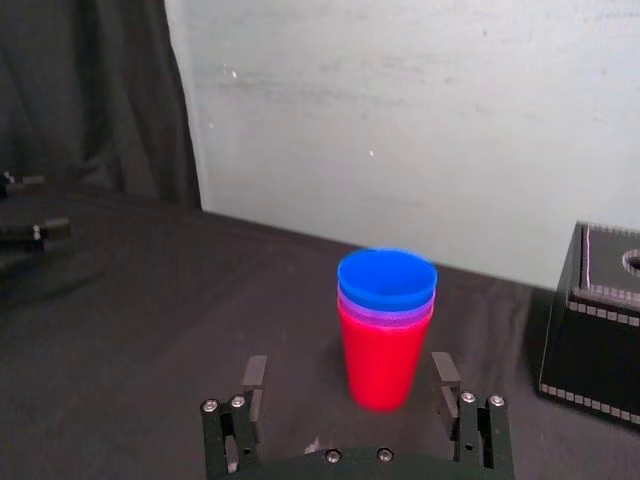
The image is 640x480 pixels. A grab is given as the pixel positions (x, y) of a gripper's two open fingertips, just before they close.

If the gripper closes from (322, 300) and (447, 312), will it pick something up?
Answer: Yes

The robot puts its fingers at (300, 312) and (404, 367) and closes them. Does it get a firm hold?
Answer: No

